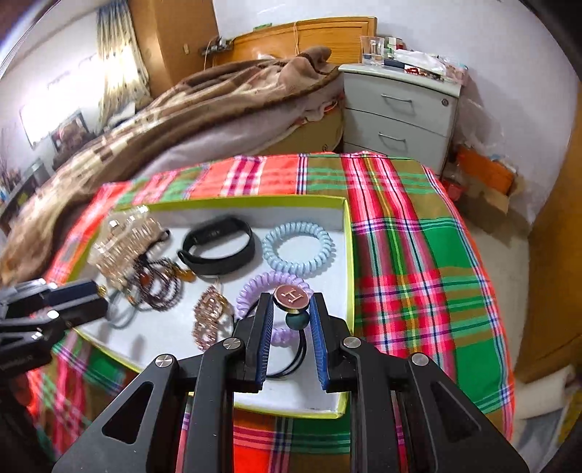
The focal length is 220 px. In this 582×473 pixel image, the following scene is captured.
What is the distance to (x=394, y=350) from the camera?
4.73 inches

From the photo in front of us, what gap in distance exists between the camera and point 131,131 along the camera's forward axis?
0.732 m

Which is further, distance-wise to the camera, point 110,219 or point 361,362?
point 110,219

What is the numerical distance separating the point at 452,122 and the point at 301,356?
73.1cm

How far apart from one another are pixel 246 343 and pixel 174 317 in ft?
0.343

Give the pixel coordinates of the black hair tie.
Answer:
(291, 307)

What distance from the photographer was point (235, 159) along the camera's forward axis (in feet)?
0.899

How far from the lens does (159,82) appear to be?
140.8 centimetres

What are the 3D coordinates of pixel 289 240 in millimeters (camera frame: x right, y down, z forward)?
(0, -3, 186)

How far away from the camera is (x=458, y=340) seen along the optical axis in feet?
0.370

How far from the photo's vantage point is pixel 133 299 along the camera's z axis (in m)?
0.162

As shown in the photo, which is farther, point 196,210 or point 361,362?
point 196,210

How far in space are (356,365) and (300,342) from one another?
0.221 ft

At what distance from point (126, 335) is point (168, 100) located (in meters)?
1.301

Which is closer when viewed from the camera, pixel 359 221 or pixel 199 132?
pixel 359 221

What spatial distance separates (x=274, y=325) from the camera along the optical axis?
14.1 centimetres

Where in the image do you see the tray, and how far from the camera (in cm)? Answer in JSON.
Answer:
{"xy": [347, 255], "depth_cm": 14.3}

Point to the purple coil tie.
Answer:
(251, 291)

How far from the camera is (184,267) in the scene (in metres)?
0.183

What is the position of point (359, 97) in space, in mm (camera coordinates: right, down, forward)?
(235, -495, 612)
